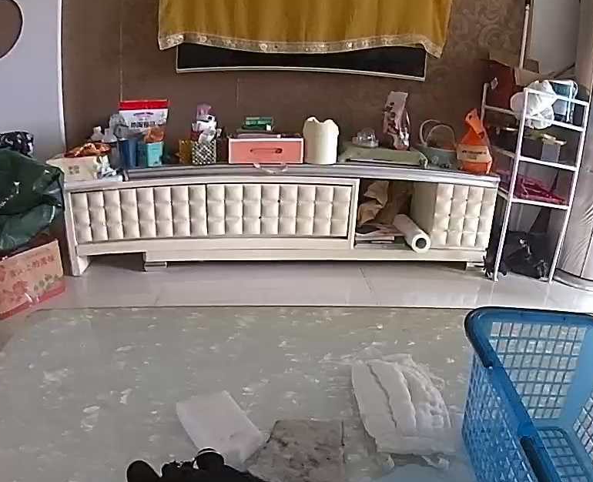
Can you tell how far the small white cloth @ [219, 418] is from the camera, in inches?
15.9 inches
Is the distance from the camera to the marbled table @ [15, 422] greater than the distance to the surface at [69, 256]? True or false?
false
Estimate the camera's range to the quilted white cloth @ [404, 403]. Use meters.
0.418 meters
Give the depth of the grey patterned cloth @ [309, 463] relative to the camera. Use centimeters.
36.7 centimeters
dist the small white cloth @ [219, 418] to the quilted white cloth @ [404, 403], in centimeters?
17.5 centimeters
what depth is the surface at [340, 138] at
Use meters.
1.930 meters
